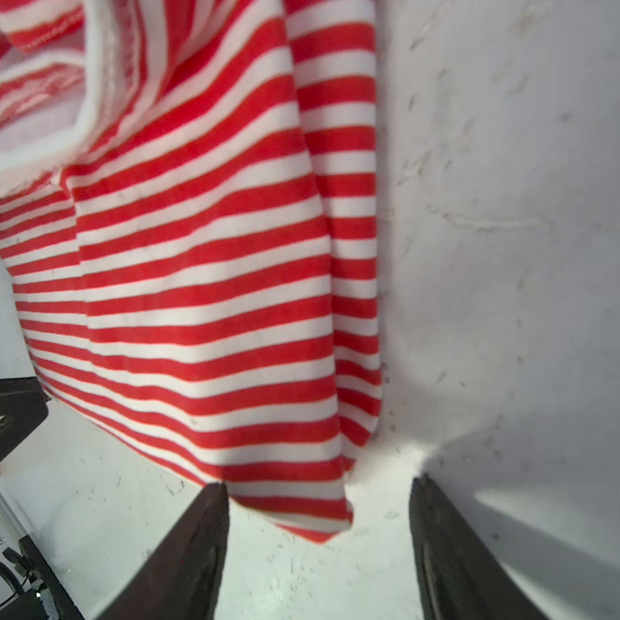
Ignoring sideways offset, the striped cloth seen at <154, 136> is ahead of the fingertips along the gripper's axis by 4cm.
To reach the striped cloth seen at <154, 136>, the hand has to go left.
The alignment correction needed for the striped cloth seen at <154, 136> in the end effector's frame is 4cm to the left and 8cm up.
